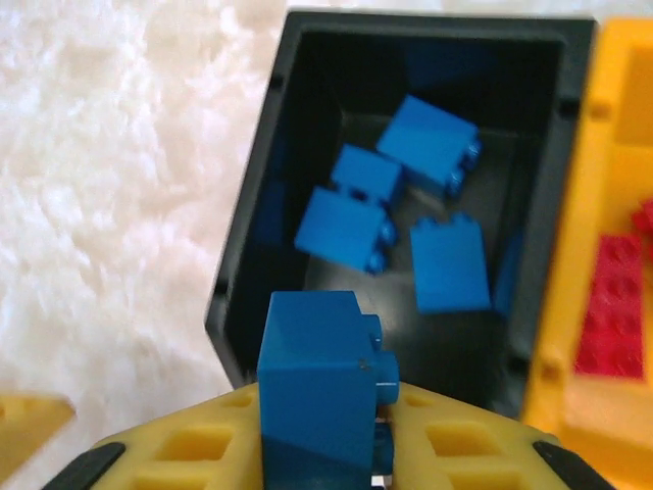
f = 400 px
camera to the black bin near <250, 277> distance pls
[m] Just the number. 0.172
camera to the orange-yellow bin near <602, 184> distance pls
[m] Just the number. 0.131
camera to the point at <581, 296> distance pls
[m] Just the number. 0.127
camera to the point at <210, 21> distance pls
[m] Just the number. 0.281
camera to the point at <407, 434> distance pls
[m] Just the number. 0.067
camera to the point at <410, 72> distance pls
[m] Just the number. 0.184
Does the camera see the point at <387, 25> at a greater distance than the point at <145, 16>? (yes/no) No.
